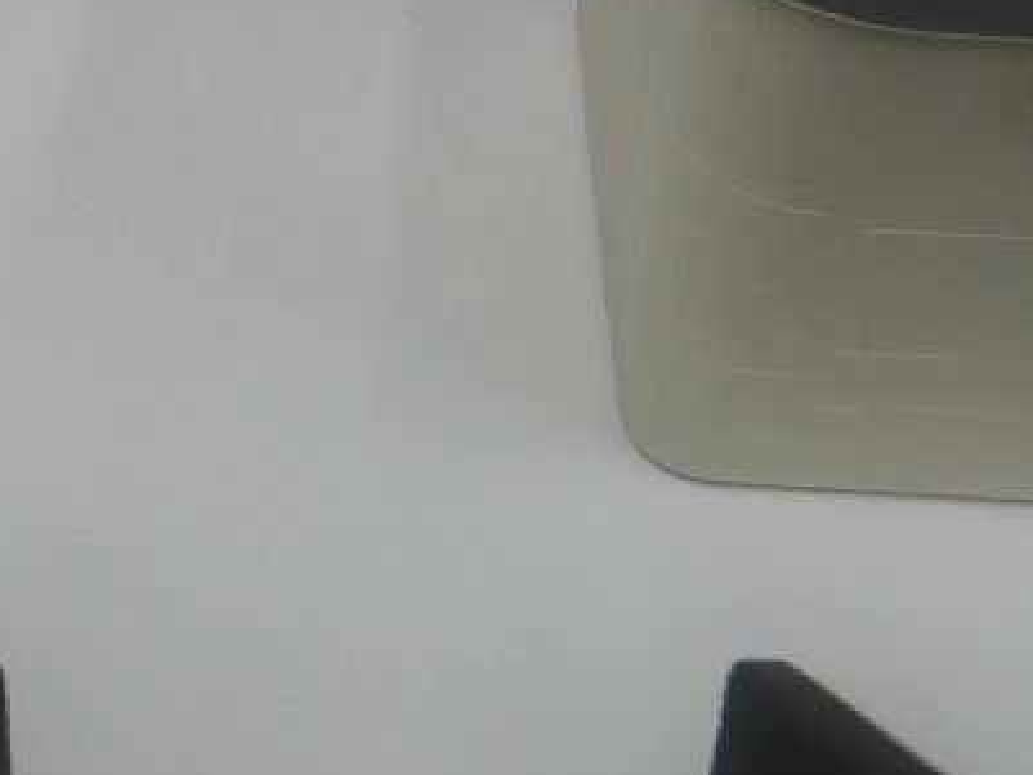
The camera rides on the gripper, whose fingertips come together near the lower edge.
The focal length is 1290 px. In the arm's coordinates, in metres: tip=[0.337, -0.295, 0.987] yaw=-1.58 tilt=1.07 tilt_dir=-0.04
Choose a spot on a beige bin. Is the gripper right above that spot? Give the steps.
Beige bin: at (902, 184)
Where the gripper would land: below the picture
Gap right in the picture: about 0.150 m
Gap up in the picture: about 0.207 m
Picture right, in the arm's axes = (cos(yaw), sin(yaw)) = (cos(-1.58), sin(-1.58)) = (-0.009, -1.000)
Picture up, in the arm's axes = (-sin(yaw), cos(yaw)) = (1.000, -0.009)
Move = gap right * picture right + gap up * picture up = 0.150 * (-0.009, -1.000) + 0.207 * (1.000, -0.009) = (0.206, -0.152) m
New position = tip + move = (0.337, -0.295) + (0.206, -0.152) = (0.543, -0.447) m
Length of the move = sqrt(0.206^2 + (-0.152)^2) = 0.256 m
Lined up (within 0.02 m)? 0.256 >= 0.02, so no
